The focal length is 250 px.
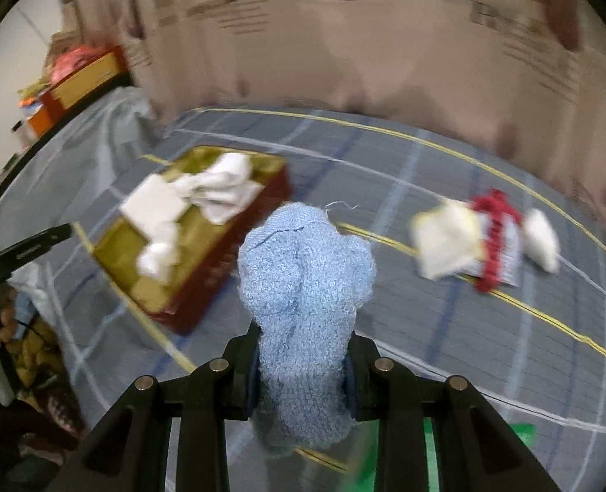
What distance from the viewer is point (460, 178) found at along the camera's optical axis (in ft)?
1.032

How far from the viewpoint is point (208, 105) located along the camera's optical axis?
1.928 ft

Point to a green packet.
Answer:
(523, 433)

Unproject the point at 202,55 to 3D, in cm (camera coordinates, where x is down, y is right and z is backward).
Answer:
(-47.6, -24.9, -45.9)

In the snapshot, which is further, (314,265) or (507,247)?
(507,247)

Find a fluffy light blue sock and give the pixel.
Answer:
(307, 285)

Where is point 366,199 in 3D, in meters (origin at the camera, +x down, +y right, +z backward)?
(-0.059, 0.079, -0.306)

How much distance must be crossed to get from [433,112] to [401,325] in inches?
13.86

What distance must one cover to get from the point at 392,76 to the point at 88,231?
1.969ft

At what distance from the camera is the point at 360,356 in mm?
84

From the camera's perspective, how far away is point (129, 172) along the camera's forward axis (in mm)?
436

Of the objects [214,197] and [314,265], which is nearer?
[314,265]

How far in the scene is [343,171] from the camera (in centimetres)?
34.2

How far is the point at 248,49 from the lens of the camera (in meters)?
0.407

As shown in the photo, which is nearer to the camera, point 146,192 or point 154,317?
point 154,317

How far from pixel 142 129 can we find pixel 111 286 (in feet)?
2.510

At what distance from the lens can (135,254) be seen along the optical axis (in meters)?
0.292

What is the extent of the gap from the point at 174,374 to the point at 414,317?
0.234m

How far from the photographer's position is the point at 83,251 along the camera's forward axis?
31.2 cm
